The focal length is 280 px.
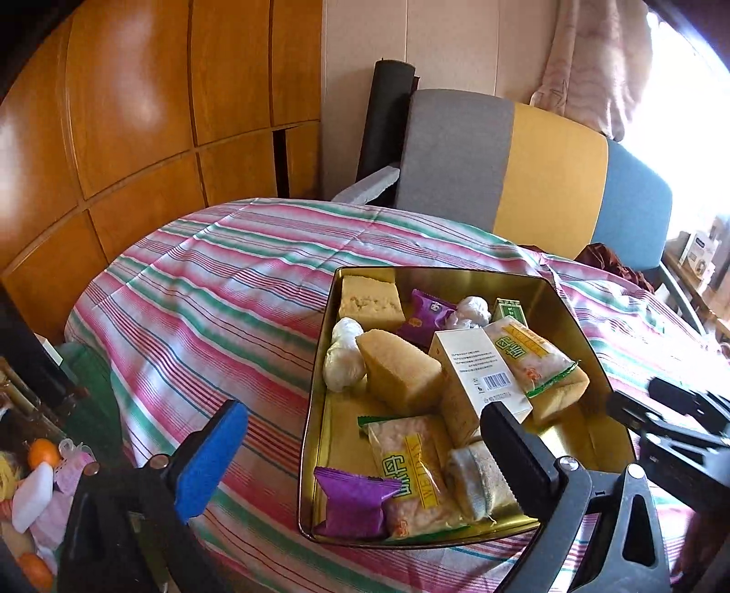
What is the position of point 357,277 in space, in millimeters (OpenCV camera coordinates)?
(-6, -49, 324)

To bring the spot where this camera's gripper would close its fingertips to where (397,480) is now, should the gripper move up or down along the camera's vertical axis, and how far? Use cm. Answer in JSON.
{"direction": "down", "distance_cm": 7.3}

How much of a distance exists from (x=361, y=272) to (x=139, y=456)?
317 millimetres

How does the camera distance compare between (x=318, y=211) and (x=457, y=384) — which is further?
(x=318, y=211)

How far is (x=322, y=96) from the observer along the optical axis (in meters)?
1.048

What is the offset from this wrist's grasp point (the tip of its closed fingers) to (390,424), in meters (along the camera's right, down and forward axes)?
(0.021, 0.047, 0.074)

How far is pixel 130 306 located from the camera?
33.8 centimetres

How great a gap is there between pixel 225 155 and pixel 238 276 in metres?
0.657

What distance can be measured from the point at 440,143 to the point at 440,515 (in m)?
1.036

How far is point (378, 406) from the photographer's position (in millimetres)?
242

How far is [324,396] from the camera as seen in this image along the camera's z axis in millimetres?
237

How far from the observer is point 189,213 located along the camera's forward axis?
70.6 centimetres

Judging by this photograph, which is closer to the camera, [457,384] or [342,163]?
[457,384]

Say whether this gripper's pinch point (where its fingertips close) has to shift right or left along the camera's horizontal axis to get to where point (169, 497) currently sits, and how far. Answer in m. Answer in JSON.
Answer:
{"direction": "left", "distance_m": 0.050}

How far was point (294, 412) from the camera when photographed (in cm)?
23.9

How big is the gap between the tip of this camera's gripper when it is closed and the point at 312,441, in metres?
0.082

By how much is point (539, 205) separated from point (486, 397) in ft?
2.955

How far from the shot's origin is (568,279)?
1.492ft

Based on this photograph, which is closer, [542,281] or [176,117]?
[542,281]

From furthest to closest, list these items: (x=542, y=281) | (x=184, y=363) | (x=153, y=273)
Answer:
1. (x=153, y=273)
2. (x=542, y=281)
3. (x=184, y=363)

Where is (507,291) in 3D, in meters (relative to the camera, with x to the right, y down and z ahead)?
(0.188, -0.036, 0.329)

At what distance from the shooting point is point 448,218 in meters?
0.939

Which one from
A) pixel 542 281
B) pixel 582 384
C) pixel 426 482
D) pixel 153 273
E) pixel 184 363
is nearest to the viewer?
pixel 426 482

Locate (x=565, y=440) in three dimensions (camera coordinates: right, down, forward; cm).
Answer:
(20.0, 12.1, 20.4)

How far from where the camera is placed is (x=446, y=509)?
0.493 ft

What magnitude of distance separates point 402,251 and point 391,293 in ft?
0.503

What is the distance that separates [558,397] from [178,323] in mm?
425
